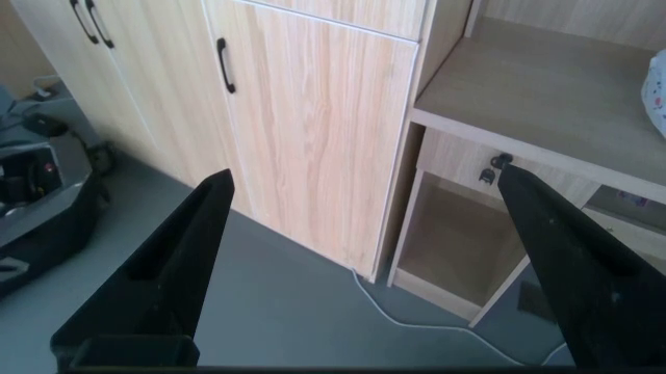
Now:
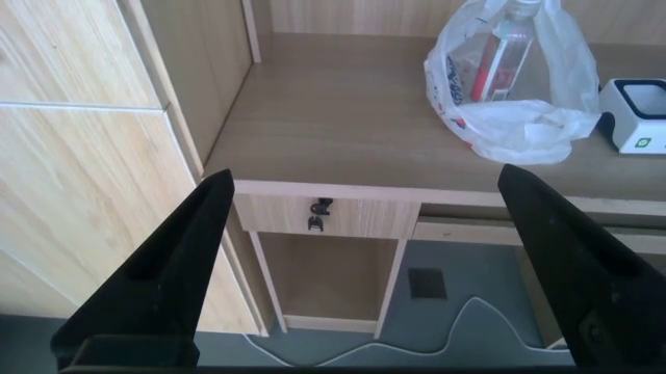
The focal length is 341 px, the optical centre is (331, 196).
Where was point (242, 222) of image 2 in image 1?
[419, 158]
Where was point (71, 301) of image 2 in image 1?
[242, 192]
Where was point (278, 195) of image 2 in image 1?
[466, 142]
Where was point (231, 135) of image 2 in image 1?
[440, 85]
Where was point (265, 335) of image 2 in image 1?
[372, 281]
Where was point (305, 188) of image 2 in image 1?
[495, 139]
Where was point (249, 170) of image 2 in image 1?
[451, 113]
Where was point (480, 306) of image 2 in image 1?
hidden
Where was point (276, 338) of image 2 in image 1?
[379, 288]
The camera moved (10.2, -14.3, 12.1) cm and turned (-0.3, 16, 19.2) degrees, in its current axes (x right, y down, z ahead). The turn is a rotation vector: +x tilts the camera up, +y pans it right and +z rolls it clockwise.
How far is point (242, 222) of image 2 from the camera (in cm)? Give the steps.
Same point in image 1: (419, 158)
Lens distortion: small
Without the rotation = (419, 158) rotated by (0.3, -16, -19.2) degrees = (307, 147)
Disparity in y = 147 - 222 = -75 px
Pixels from centre = 147 - 196 = -49 px
Depth = (focal length × move down - pixels from centre × move ahead) / disparity = (341 × (-14.3) - (-49) × 12.1) / (-75) = (-4876.3 - (-592.9)) / (-75) = -4283.4 / (-75) = 57.1 cm
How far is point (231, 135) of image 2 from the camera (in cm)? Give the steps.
Same point in image 1: (440, 85)
Lens distortion: small
Without the rotation = (440, 85) rotated by (0.3, -16, -19.2) degrees = (302, 73)
Disparity in x = 302 - 231 = 71 px
Pixels from centre = 302 - 331 = -29 px
Depth = (focal length × move right - pixels from centre × move ahead) / disparity = (341 × 10.2 - (-29) × 12.1) / 71 = (3478.2 - (-350.9)) / 71 = 3829.1 / 71 = 53.9 cm
